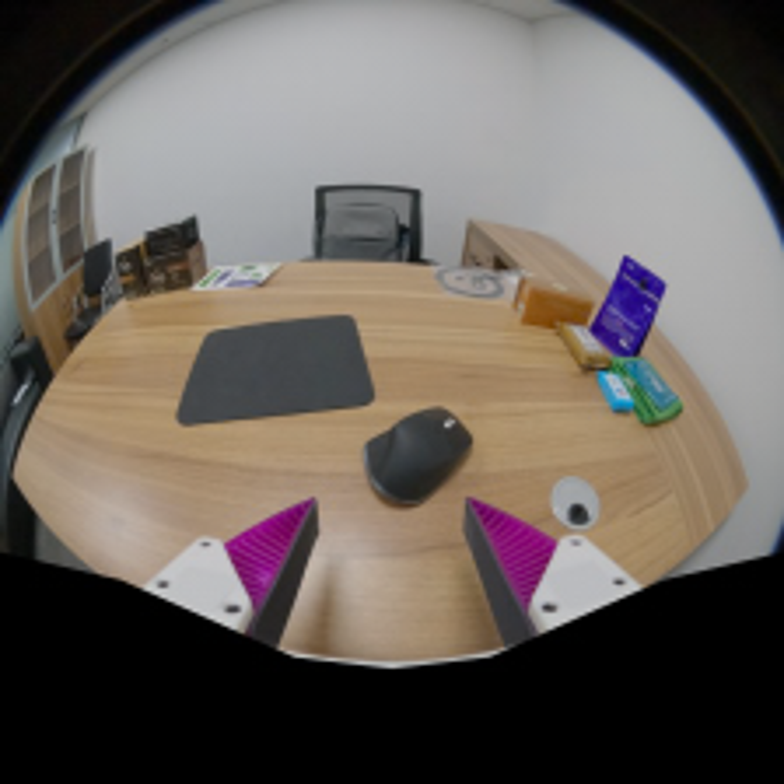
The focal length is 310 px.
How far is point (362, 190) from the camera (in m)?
1.031
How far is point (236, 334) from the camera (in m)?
0.448
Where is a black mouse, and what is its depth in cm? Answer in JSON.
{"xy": [407, 463], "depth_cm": 26.4}
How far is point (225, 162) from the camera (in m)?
1.220
